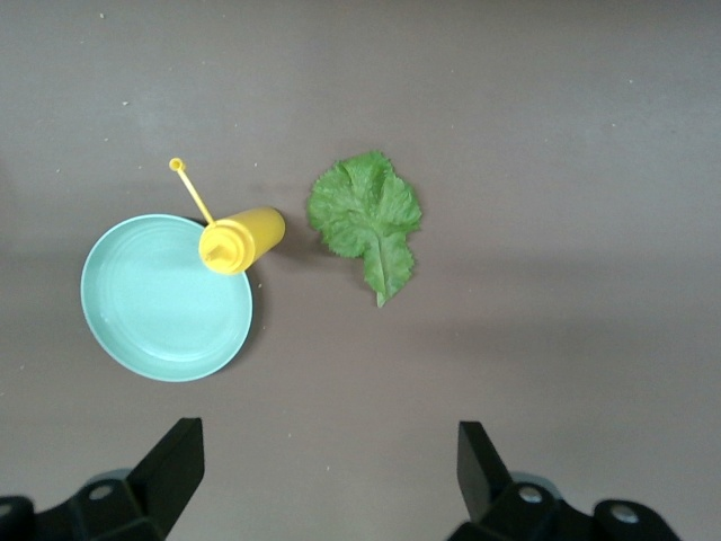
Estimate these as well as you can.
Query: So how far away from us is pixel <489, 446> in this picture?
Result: ~0.128 m
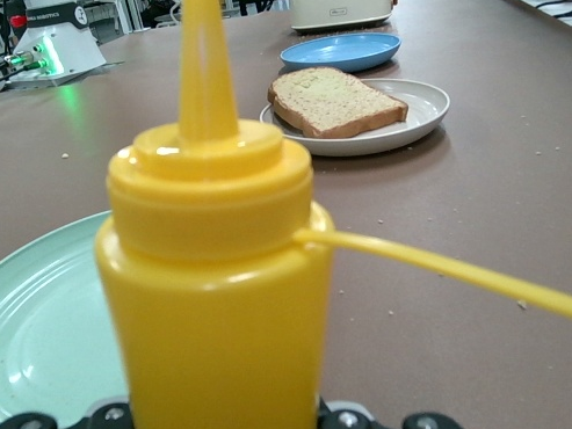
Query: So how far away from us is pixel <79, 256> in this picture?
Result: ~0.310 m
